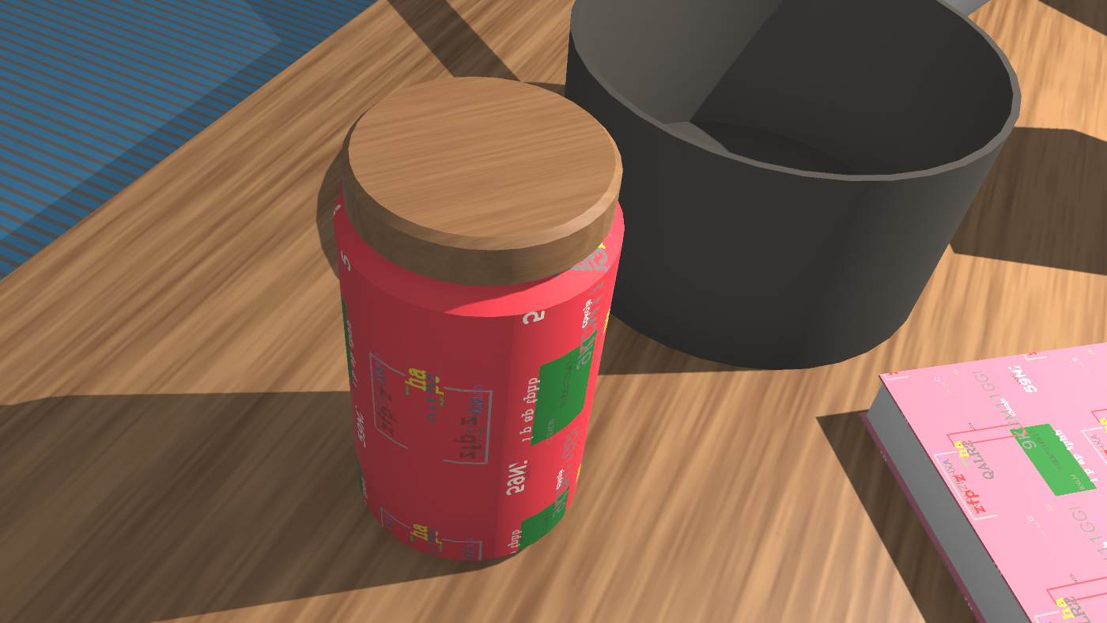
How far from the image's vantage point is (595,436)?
1.127 feet

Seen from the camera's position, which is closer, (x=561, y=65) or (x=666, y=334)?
(x=666, y=334)

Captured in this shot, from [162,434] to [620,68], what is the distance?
0.250m

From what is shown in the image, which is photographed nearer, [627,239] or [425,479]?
[425,479]

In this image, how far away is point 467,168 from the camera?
0.741 ft

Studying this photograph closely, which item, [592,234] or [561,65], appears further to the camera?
[561,65]

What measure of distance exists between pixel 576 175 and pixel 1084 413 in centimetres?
22.6

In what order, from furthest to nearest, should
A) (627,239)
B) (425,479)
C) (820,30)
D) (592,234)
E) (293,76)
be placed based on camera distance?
(293,76) > (820,30) > (627,239) > (425,479) > (592,234)

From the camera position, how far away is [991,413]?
1.104 feet

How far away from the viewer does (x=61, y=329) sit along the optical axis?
0.356 m

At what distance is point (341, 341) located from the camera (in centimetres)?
36.4

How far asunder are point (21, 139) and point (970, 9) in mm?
1514

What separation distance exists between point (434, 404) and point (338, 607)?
3.44 inches

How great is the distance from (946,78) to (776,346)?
0.470 ft

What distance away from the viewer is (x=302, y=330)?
36.6 centimetres

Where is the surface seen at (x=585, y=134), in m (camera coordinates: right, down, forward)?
(0.008, -0.044, 0.239)

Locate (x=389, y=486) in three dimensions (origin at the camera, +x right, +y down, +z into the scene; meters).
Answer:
(-0.048, 0.052, 0.282)

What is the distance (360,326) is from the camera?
0.792 ft

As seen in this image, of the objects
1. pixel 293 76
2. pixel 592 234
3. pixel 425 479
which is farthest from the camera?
pixel 293 76

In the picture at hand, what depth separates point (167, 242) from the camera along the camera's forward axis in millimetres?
394

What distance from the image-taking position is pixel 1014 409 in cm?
33.9

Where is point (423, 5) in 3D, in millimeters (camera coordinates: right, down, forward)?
(-74, -175, 548)

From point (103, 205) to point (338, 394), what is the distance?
0.484 feet
